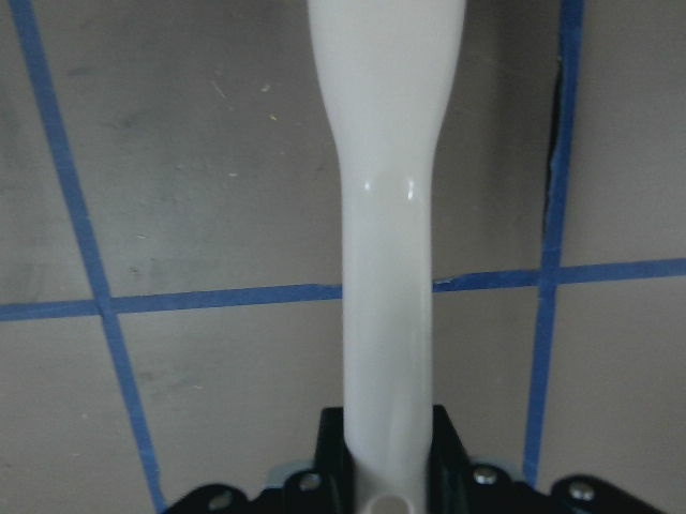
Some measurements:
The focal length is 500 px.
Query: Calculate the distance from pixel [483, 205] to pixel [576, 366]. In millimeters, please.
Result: Estimated: 113 mm.
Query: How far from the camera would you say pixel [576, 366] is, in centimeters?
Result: 27.9 cm, roughly.
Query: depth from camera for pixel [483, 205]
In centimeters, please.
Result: Its depth is about 24.3 cm.
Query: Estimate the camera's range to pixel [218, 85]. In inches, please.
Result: Maybe 8.9 in.
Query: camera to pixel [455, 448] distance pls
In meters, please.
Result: Maybe 0.129 m.
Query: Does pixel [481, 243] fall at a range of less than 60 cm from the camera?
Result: yes
